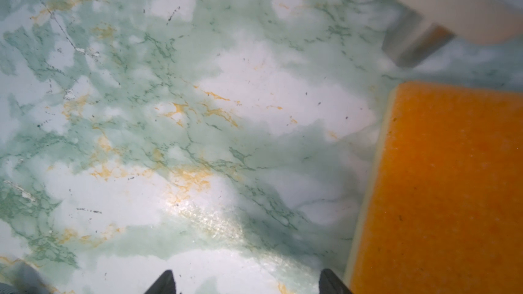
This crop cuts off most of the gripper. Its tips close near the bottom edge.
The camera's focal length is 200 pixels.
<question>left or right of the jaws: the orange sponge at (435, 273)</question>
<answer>Right</answer>
